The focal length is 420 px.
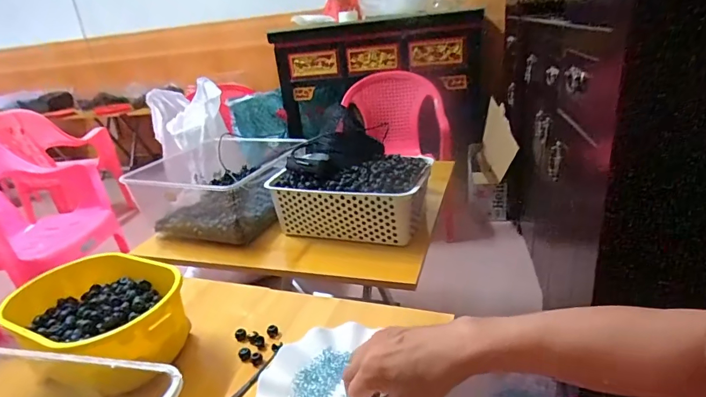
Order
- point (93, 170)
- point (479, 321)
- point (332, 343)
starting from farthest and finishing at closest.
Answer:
point (93, 170) → point (332, 343) → point (479, 321)

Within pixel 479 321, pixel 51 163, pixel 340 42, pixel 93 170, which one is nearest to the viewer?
pixel 479 321

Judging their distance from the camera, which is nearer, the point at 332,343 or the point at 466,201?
the point at 332,343

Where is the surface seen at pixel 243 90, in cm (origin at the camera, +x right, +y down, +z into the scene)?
(-59.1, -58.5, 225.1)

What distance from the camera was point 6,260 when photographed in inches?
49.88

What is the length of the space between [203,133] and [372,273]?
2.379 ft

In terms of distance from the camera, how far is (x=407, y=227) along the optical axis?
75.6cm

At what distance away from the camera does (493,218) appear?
1.807 metres

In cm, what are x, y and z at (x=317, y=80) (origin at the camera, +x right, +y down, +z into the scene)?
(-16.4, -55.3, 194.4)

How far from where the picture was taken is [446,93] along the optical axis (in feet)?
6.070

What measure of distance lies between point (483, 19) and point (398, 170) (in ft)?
3.681

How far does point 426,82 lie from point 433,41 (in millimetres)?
180

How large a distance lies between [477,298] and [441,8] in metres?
1.475

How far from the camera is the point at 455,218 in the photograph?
1.799 m

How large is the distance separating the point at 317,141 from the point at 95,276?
464mm

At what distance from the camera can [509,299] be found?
161.6 cm

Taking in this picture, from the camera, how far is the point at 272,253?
0.805m

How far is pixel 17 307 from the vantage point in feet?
1.890

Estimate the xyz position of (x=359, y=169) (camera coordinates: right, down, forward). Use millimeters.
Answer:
(13, -56, 799)

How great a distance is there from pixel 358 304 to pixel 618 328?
337 millimetres

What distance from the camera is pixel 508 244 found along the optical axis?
5.407 feet

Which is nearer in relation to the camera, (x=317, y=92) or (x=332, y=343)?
(x=332, y=343)
